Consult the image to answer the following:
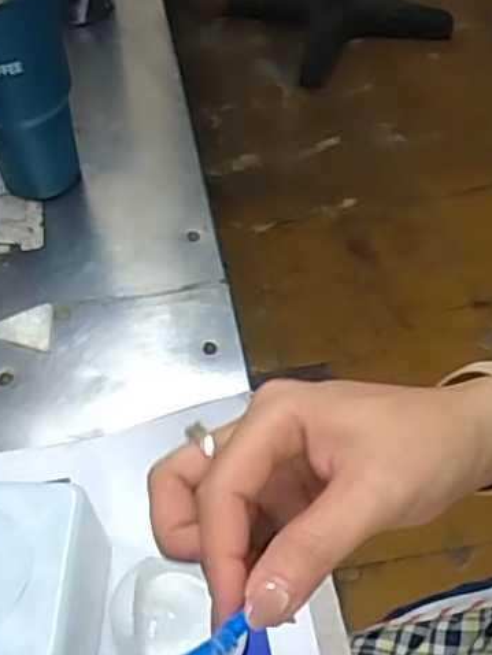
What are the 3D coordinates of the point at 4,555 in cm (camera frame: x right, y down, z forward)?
(-11.9, 11.3, 36.3)

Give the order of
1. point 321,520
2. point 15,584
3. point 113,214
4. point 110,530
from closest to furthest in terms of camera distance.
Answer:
point 321,520, point 15,584, point 110,530, point 113,214

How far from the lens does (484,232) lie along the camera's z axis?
182.2 centimetres

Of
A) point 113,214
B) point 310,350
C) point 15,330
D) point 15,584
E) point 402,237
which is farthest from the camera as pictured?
point 402,237

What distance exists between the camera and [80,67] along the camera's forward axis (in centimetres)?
82.9

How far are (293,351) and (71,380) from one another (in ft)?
3.25

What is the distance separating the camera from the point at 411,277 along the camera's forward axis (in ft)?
5.56

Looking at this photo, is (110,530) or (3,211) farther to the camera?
(3,211)

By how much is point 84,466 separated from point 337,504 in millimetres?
298

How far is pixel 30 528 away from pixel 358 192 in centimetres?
159.6

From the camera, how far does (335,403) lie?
26.8 centimetres

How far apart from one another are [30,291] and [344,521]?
0.43 metres

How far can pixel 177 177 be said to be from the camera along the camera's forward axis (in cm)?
69.1

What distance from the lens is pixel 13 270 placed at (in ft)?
2.07

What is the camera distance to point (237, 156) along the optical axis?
1935mm

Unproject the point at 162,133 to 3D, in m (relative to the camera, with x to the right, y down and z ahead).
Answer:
(-0.081, -0.184, 0.742)

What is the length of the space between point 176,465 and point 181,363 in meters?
0.28

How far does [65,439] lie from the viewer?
0.52 metres

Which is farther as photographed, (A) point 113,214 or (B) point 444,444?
(A) point 113,214

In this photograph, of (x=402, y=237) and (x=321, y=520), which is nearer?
(x=321, y=520)

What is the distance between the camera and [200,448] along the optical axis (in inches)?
11.20

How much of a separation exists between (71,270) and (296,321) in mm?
984

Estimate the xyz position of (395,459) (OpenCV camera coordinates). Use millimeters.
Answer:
(48, 43, 249)
